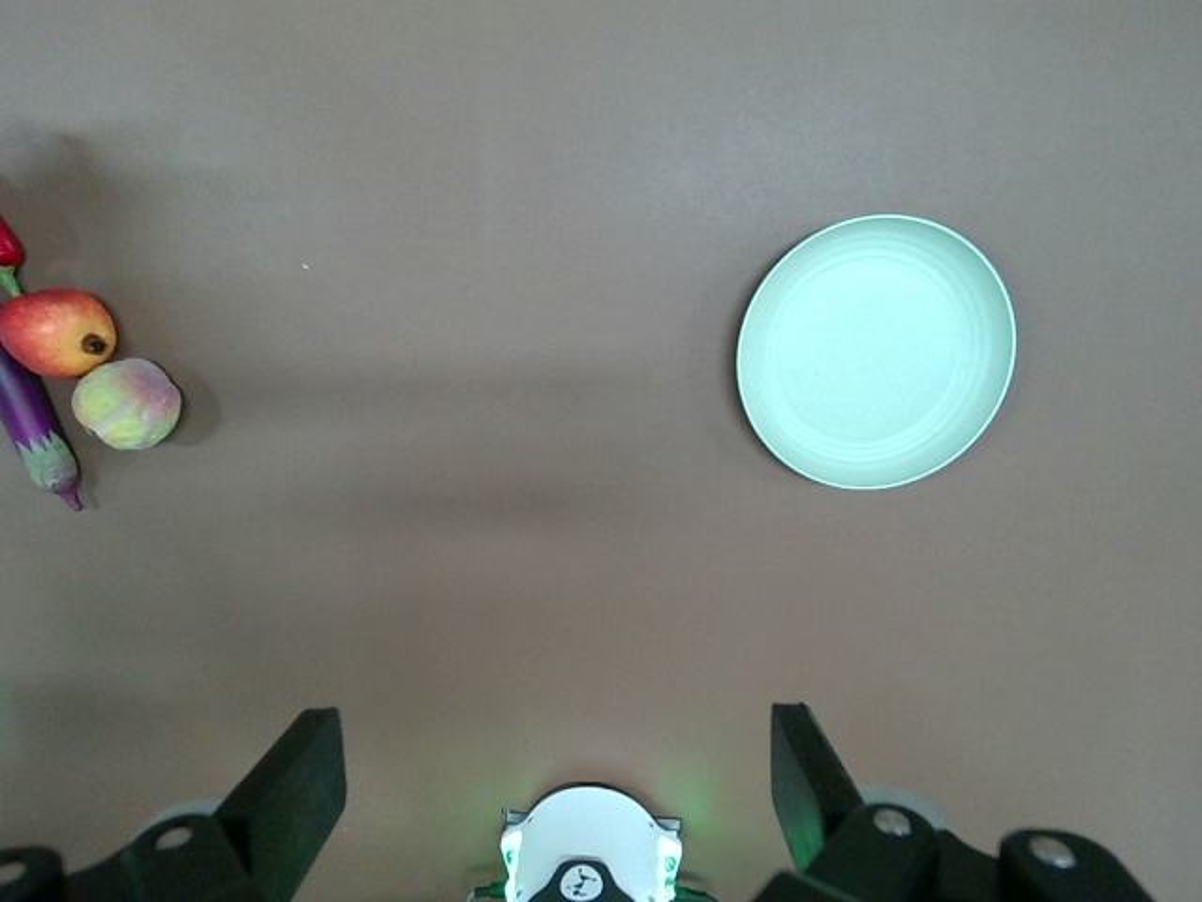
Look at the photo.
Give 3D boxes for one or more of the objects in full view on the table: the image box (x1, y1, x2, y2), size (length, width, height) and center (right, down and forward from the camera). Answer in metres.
1. light green plate: [736, 214, 1016, 489]; [0.218, 0.216, 0.018]; [0.226, -0.078, 0.600] m

